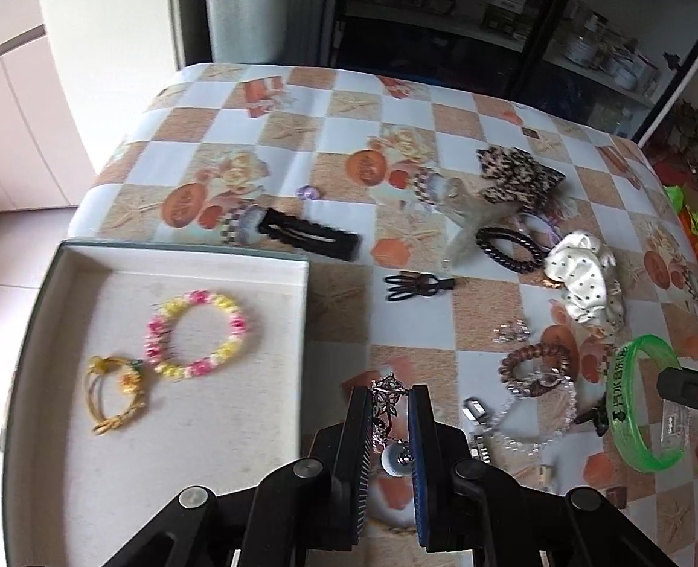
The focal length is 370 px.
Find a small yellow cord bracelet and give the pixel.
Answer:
(116, 393)

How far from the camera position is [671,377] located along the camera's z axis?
0.488 ft

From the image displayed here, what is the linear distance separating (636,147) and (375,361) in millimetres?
589

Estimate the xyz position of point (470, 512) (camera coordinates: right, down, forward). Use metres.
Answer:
(0.024, 0.047, 0.063)

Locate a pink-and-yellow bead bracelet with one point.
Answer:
(198, 334)

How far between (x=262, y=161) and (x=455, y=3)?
27.17 inches

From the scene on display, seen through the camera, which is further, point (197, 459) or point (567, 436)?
point (567, 436)

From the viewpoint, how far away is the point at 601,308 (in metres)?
0.26

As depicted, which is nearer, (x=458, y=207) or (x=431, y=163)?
(x=458, y=207)

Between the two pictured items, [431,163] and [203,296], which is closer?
[203,296]

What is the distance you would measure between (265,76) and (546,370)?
1.538 ft

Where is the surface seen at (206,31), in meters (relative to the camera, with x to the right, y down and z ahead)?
(-0.224, -0.375, 0.434)

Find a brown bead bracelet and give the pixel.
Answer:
[535, 363]

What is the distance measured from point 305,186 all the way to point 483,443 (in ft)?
0.84

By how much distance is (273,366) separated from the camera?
24.2cm

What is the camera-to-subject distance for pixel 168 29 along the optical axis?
40.3 centimetres

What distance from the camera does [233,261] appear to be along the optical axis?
0.842 feet

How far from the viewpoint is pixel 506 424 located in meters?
0.23

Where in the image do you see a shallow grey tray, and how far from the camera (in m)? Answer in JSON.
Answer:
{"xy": [291, 275], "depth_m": 0.268}

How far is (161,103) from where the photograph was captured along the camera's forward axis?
1.273 ft

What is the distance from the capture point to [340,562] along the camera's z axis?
0.596 ft

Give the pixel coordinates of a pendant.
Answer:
(387, 420)

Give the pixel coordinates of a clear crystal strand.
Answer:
[532, 414]
